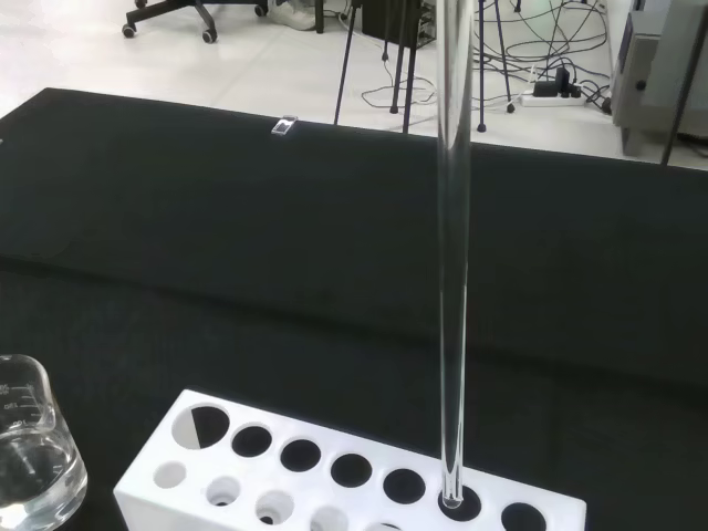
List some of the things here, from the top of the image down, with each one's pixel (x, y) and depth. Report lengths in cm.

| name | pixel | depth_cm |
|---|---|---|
| white power strip | [528, 100] | 253.3 |
| small silver metal clip | [285, 123] | 84.3 |
| glass beaker | [43, 480] | 40.8 |

